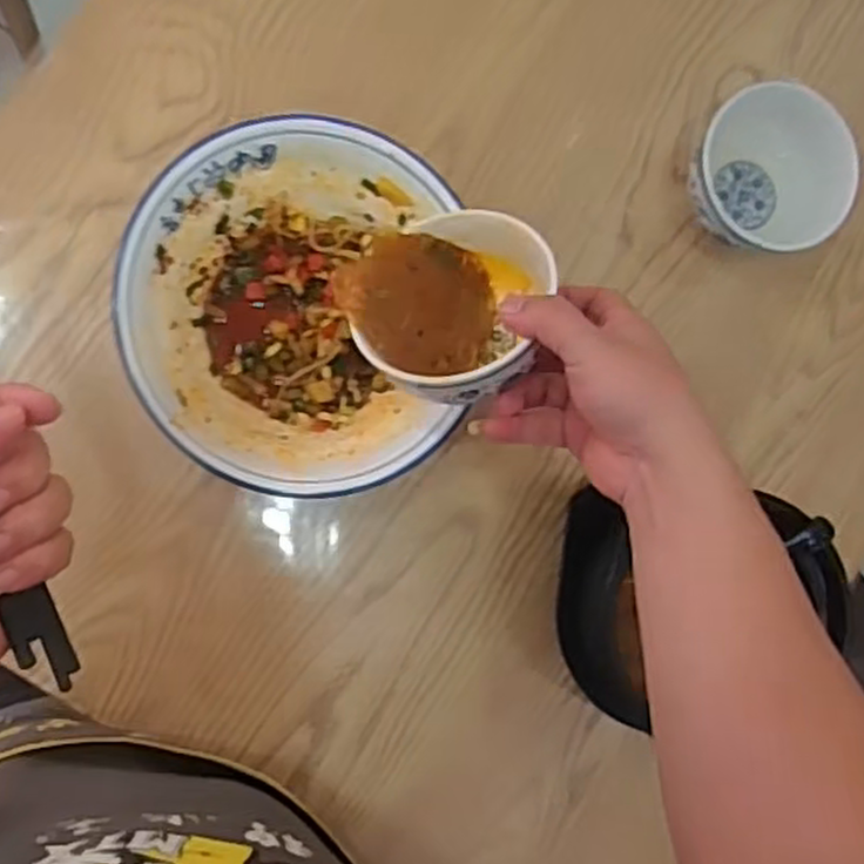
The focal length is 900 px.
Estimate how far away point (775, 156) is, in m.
0.608
